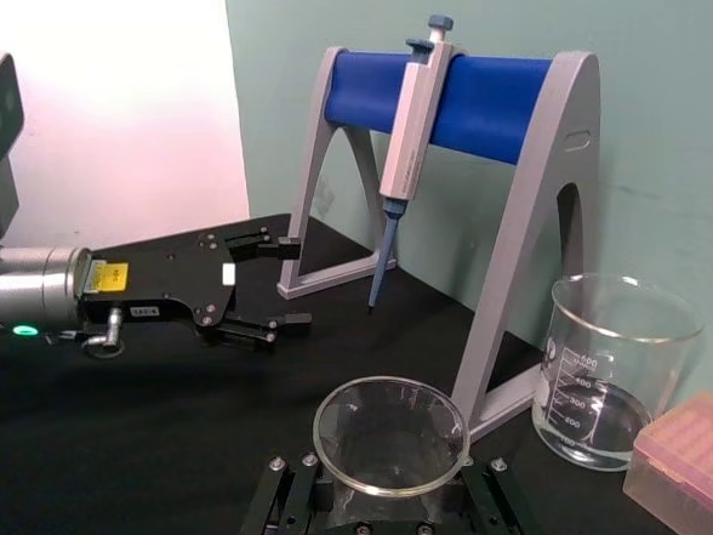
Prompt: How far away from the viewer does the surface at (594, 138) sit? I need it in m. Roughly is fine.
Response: 0.31

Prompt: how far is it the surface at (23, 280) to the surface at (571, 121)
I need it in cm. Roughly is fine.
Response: 35

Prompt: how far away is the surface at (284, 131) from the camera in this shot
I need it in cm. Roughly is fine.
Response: 85

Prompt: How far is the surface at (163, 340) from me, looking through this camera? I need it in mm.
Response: 484

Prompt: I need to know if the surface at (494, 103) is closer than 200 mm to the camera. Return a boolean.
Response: false

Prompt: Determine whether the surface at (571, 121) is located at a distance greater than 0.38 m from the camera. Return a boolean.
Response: false

